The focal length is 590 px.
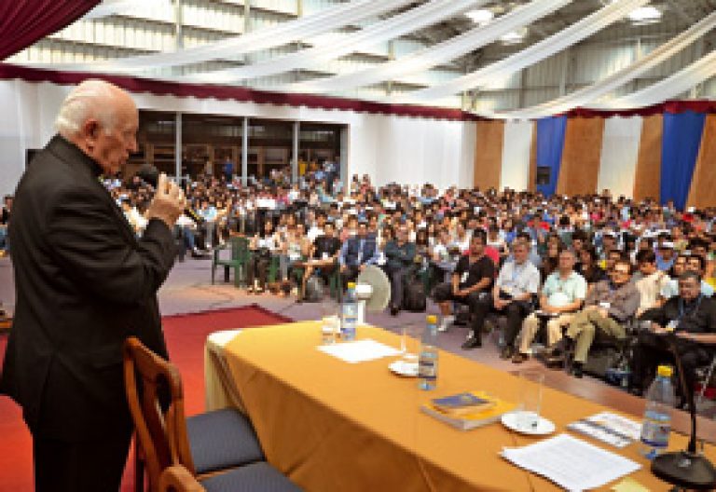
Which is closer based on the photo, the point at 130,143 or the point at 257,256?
the point at 130,143

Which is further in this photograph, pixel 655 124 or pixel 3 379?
pixel 655 124

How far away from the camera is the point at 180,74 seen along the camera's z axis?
13875 millimetres

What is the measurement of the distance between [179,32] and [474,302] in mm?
11193

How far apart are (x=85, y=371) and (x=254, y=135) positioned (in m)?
14.1

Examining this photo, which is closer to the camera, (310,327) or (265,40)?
(310,327)

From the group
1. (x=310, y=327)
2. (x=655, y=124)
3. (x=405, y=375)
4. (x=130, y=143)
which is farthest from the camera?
(x=655, y=124)

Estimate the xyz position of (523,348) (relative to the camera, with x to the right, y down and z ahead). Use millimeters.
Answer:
(1425, 887, 5078)

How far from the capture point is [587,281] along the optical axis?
585 cm

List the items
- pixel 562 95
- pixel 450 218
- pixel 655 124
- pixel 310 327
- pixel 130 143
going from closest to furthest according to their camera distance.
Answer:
pixel 130 143 < pixel 310 327 < pixel 450 218 < pixel 655 124 < pixel 562 95

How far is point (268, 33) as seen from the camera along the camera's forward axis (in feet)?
25.7

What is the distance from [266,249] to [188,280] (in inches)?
51.0

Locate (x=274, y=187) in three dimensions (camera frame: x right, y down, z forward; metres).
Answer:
(-1.90, -1.33, 13.46)

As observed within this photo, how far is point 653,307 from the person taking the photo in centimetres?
489

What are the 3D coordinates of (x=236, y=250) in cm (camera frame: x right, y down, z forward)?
(-161, 6, 782)

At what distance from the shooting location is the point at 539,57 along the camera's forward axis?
30.5 ft

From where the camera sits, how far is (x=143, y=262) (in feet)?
4.92

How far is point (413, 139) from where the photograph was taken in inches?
664

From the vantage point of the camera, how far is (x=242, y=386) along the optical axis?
252 cm

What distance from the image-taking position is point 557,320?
489 cm

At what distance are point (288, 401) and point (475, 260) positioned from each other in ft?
13.1

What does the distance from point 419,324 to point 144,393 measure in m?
4.80

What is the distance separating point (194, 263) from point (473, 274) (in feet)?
18.1
